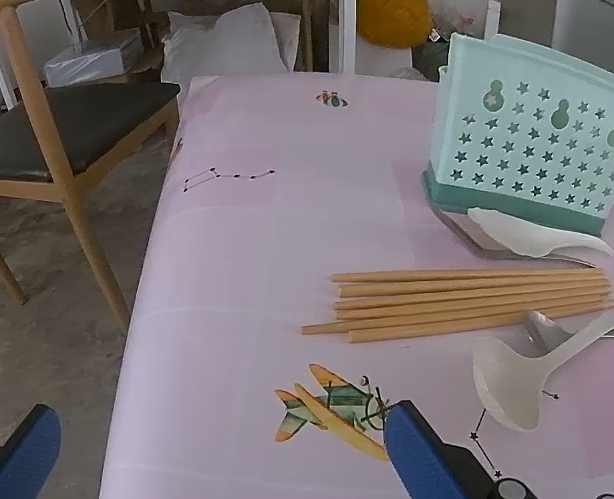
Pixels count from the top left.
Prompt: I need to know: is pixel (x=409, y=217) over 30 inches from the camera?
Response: No.

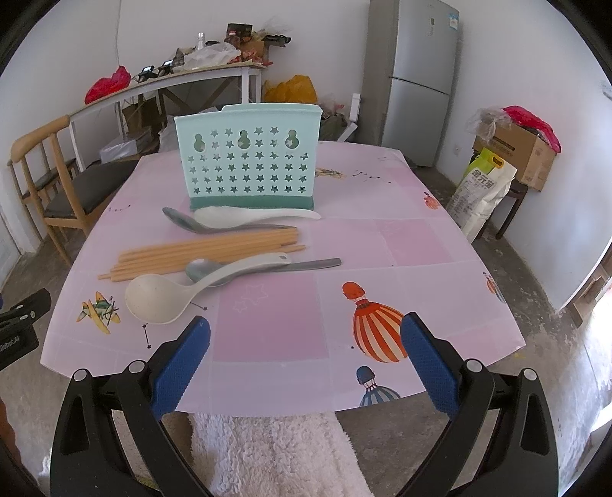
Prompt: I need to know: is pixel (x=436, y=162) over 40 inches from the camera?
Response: Yes.

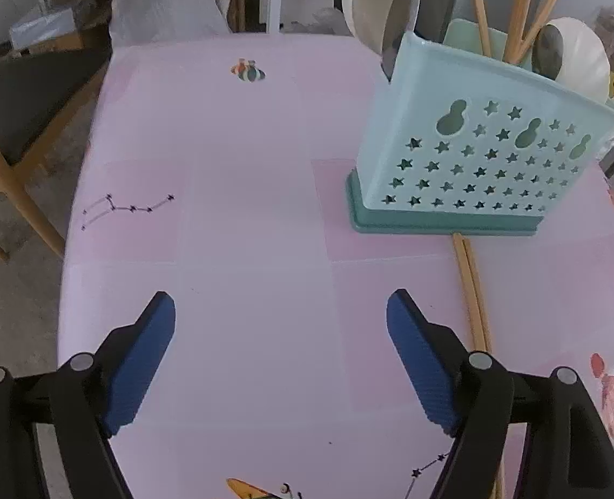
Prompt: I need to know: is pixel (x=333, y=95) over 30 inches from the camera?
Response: No.

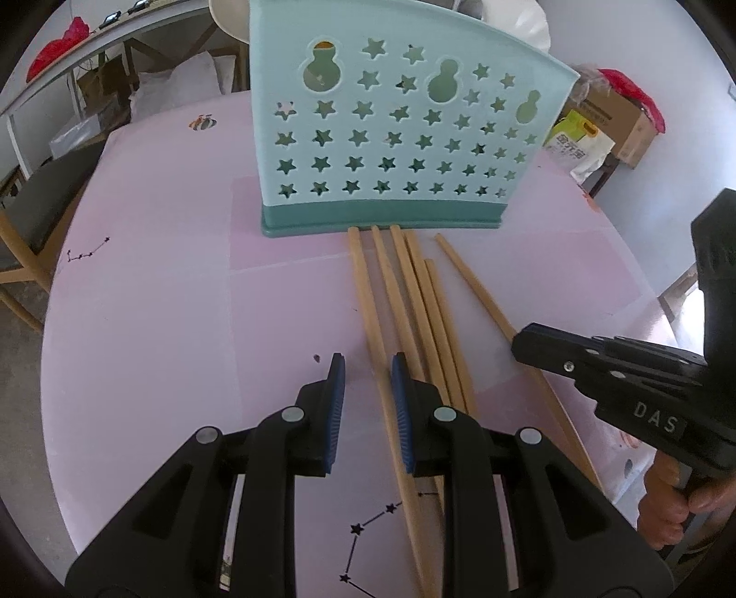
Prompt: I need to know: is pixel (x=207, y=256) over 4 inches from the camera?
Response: Yes.

